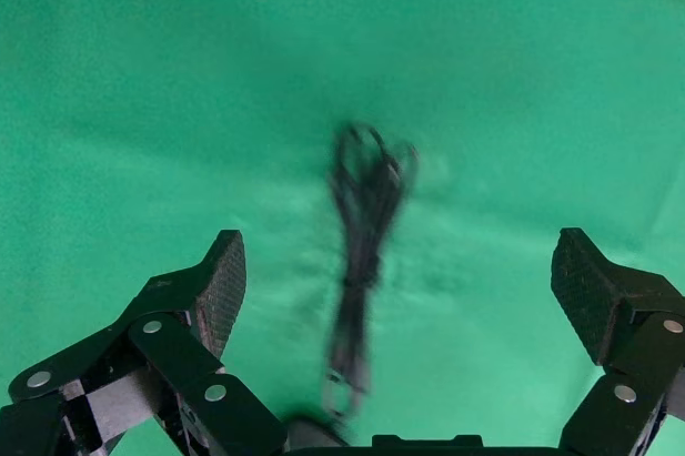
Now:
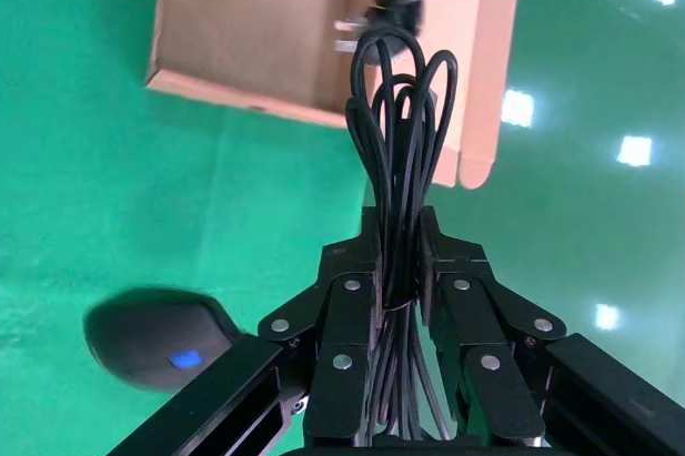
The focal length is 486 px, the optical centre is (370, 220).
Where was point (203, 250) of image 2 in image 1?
[667, 221]
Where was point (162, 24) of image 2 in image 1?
out of view
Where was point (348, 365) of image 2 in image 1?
on the gripper
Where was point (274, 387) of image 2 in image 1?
on the gripper
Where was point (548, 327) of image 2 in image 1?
on the gripper
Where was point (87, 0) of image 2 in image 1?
out of view
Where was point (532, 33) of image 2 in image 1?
out of view
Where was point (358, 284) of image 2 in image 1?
on the gripper
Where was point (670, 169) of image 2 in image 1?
out of view
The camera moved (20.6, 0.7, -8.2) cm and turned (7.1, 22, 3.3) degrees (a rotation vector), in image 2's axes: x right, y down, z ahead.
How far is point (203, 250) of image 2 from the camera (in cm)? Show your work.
Same point in image 1: (667, 221)
Lens distortion: small
Without the rotation = (667, 221) rotated by (-7.1, -22, -3.3) degrees = (453, 268)
Disparity in x = 453 - 203 = 250 px
Pixels from centre = 453 - 370 = 83 px
Depth = (focal length * move right - pixels from centre * move ahead) / disparity = (486 * 20.6 - 83 * (-8.2)) / 250 = (10011.6 - (-680.6)) / 250 = 10692.2 / 250 = 42.8 cm
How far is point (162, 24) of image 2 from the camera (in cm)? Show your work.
Same point in image 1: out of view, so can't triangulate
Estimated depth ≈ 39.0 cm
